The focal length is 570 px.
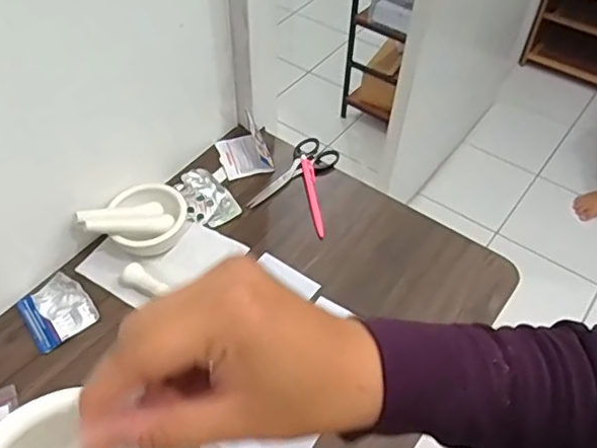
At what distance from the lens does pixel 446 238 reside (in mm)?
719

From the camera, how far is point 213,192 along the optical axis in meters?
0.765

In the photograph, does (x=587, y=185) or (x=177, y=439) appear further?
(x=587, y=185)

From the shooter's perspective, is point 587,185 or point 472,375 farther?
point 587,185

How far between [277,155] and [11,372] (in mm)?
441

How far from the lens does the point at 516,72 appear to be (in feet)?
7.249

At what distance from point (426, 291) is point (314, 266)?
135mm

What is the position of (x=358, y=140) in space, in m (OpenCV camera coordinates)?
(0.211, -0.297, 2.039)

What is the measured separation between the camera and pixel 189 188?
76.8cm

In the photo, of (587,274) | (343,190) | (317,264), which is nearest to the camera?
(317,264)

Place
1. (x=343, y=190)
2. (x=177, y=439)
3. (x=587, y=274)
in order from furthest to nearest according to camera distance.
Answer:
(x=587, y=274) > (x=343, y=190) > (x=177, y=439)

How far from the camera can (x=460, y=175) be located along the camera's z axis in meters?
1.818

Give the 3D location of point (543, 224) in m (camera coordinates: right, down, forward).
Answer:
(0.735, 0.001, 1.739)

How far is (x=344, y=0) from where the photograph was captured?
226.3 centimetres

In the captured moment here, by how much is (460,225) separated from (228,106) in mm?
1120

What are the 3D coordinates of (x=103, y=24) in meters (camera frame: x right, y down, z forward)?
(-0.242, -0.248, 0.707)

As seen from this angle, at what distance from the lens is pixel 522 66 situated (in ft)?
7.290

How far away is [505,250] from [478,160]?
33.2cm

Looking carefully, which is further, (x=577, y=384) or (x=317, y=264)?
(x=317, y=264)

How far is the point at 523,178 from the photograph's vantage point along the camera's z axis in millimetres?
1808

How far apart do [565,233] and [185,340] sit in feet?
5.737

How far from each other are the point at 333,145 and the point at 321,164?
126.0 cm

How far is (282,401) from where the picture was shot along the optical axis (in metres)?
0.209
